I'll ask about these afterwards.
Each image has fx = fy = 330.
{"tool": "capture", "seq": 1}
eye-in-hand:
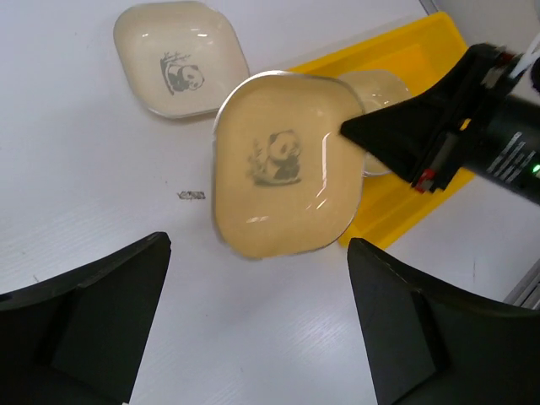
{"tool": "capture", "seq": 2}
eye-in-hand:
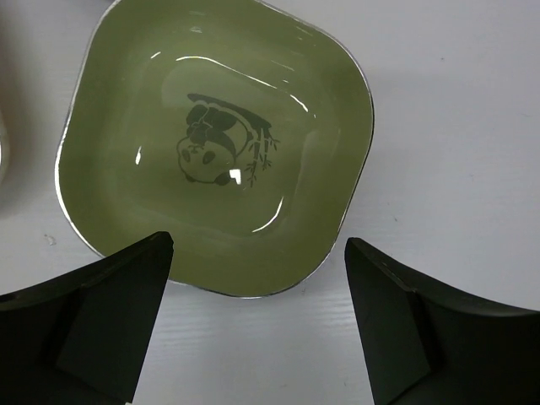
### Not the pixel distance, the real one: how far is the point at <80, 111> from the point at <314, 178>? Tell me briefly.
Straight line: 129 millimeters.

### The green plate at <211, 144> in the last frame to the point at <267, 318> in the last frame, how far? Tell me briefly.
Roughly 118 millimeters in a straight line.

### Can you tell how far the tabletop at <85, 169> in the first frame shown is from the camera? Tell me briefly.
Roughly 354 millimeters from the viewpoint.

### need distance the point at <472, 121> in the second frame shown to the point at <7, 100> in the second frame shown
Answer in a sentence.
I get 280 millimeters.

